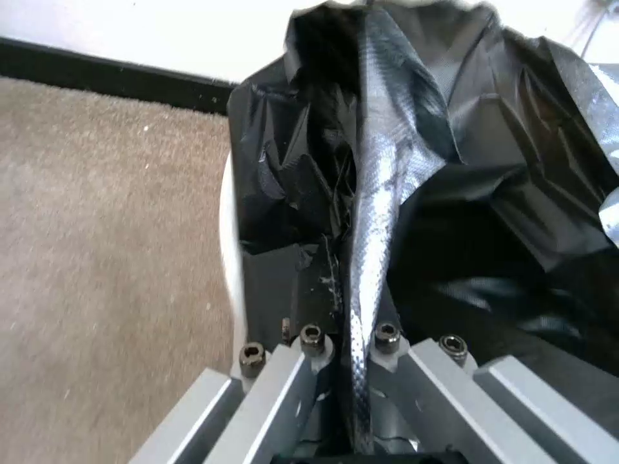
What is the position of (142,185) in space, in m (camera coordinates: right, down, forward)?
(-0.256, -0.058, 0.484)

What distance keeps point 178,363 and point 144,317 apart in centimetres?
6.5

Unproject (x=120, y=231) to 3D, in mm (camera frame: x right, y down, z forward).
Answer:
(-267, -4, 446)

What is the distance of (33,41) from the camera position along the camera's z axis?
46.4 centimetres

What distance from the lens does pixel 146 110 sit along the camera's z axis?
0.54 meters

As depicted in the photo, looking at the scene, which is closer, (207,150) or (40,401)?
(40,401)

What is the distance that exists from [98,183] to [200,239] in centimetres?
16.2

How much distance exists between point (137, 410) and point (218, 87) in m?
0.40

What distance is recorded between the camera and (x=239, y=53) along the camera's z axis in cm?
52.2

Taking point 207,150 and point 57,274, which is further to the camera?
point 207,150

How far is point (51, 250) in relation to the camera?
0.41 meters

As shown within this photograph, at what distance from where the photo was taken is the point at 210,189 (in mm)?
516

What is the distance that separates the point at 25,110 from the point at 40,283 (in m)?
0.23

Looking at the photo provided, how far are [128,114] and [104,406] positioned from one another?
1.161 feet

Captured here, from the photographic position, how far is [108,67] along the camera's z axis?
0.50 metres

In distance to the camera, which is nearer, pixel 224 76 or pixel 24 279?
pixel 24 279

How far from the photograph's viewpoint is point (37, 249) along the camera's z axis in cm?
40.6

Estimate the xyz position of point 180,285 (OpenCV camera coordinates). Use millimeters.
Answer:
(-178, 54, 438)

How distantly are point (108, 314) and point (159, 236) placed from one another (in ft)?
0.34

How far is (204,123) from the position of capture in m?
0.57

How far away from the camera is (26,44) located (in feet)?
1.52
